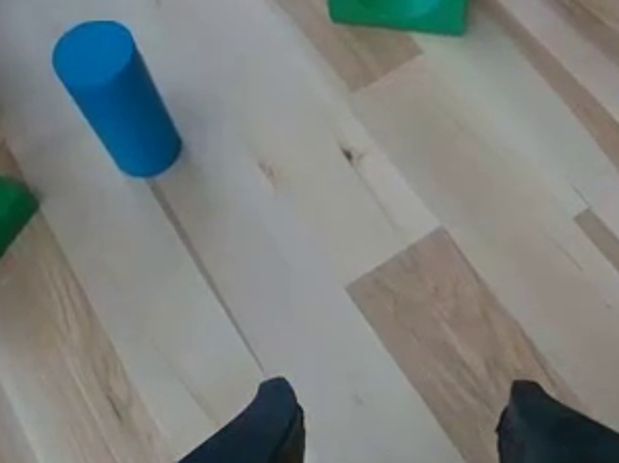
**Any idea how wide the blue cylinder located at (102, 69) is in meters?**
about 0.027 metres

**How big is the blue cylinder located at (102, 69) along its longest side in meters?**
about 0.064 metres

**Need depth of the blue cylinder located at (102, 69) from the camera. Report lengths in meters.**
about 0.230 metres

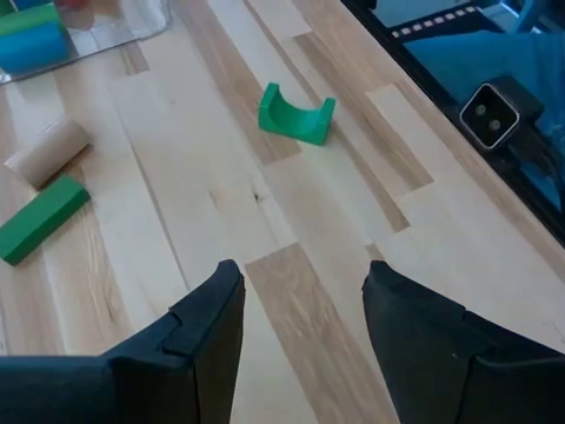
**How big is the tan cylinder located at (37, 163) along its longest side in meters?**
about 0.060 metres

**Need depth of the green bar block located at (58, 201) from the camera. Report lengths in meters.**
about 0.285 metres

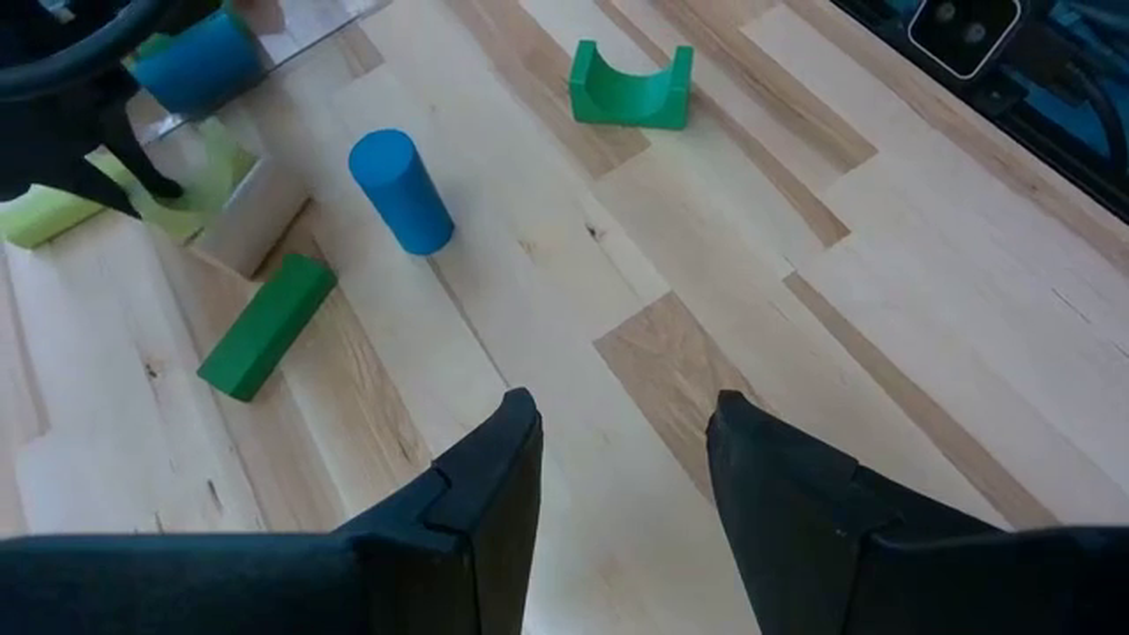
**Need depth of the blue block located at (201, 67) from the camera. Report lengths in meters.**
about 0.327 metres

